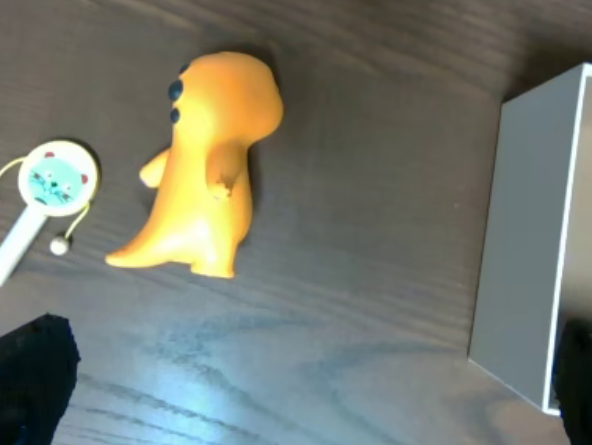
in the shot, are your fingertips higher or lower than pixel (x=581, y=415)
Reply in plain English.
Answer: In the shot, the fingertips appear higher than pixel (x=581, y=415).
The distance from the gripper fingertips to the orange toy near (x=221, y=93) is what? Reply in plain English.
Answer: The distance from the fingertips to the orange toy near (x=221, y=93) is 22.3 centimetres.
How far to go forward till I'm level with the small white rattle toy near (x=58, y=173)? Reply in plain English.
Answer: Looking down the gripper's axis, the fingertips are behind the small white rattle toy near (x=58, y=173) by 22.9 centimetres.
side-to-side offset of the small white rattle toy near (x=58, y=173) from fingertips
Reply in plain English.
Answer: The sideways correction needed to align the end effector with the small white rattle toy near (x=58, y=173) is 16.6 centimetres to the left.
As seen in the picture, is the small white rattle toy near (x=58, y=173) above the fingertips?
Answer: Yes.
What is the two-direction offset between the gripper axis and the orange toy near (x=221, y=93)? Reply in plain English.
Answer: Aligning the claw with the orange toy near (x=221, y=93) in the tool frame takes 5.1 centimetres to the left and 2.2 centimetres down.
